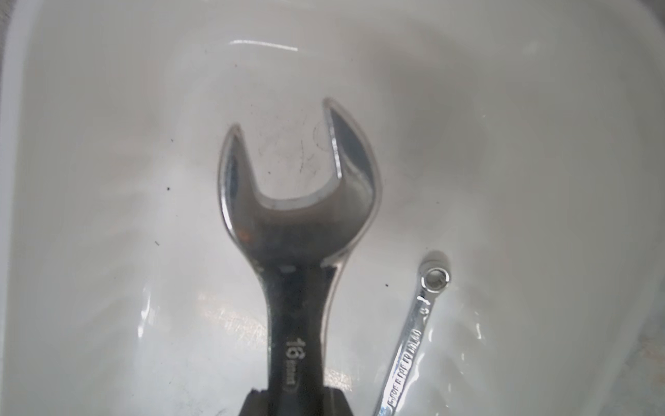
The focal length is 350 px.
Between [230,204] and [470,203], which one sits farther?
[470,203]

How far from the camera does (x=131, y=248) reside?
0.511ft

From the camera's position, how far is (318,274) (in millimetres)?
85

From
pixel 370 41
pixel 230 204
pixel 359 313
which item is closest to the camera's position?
pixel 230 204

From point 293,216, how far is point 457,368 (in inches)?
4.99

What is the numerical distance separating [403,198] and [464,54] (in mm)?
58

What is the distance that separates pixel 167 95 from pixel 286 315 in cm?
10.8

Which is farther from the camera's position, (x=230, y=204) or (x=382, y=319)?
(x=382, y=319)

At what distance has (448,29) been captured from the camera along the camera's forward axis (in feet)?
0.456

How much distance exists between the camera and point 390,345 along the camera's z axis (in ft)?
0.548

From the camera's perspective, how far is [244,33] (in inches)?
5.35

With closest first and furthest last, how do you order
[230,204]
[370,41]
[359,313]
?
[230,204], [370,41], [359,313]

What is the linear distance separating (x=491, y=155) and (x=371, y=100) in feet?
0.175

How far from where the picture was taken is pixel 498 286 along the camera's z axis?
161 mm

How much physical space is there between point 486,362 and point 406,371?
0.036 m

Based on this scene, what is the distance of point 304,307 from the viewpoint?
0.276ft

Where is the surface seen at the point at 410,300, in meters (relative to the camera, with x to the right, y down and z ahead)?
(0.034, 0.039, 0.163)

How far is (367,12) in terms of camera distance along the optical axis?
5.36 inches

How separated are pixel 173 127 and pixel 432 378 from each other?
15.9 cm

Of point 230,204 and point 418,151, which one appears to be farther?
point 418,151

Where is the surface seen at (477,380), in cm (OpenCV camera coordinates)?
(6.6, 7.4, 17.1)

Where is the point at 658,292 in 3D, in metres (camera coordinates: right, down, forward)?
(0.137, 0.033, 0.164)

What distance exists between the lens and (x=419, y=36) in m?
0.139
